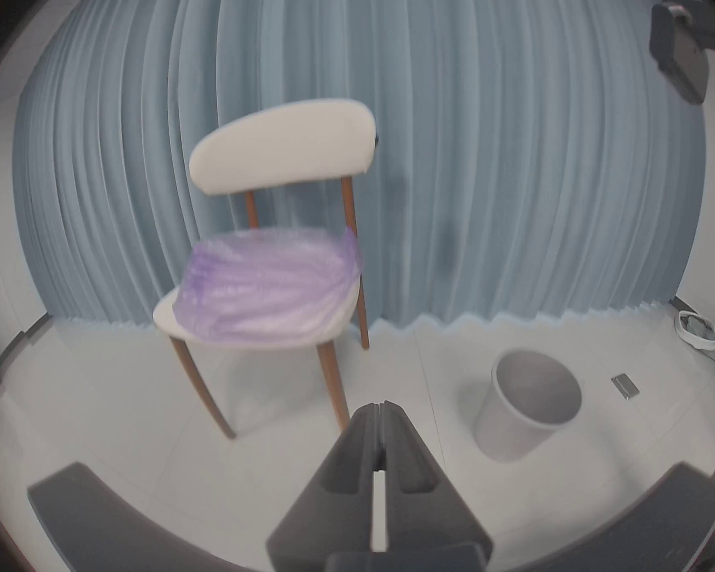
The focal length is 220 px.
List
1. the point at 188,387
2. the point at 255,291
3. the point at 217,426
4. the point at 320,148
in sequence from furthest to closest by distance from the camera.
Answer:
the point at 188,387 > the point at 217,426 > the point at 320,148 > the point at 255,291

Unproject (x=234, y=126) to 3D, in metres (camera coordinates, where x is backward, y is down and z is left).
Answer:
(-0.420, -0.382, 0.299)

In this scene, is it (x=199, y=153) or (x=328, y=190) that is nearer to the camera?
(x=199, y=153)

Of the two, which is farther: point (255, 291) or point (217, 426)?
point (217, 426)

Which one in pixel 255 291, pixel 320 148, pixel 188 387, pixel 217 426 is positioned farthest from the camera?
pixel 188 387

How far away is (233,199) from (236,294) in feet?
1.588

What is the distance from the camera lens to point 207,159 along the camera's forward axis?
446 millimetres

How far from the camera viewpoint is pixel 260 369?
77.7 centimetres

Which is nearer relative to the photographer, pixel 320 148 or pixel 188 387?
pixel 320 148

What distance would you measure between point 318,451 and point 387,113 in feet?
3.276

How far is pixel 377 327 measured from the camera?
38.31 inches

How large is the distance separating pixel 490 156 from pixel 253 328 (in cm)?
87.8

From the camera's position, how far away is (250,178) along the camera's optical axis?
0.493 metres

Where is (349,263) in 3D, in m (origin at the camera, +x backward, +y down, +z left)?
(-0.422, -0.043, 0.016)

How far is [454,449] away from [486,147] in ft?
3.088

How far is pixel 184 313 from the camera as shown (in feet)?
0.984

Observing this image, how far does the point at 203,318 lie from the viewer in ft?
0.959

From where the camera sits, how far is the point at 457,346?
0.812 meters

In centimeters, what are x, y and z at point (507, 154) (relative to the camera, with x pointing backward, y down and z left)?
(-60.2, -47.2, -52.0)

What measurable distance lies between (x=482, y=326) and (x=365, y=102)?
0.990 meters

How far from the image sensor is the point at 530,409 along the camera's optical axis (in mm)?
465

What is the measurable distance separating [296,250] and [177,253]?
750mm

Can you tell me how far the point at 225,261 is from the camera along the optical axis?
15.87 inches
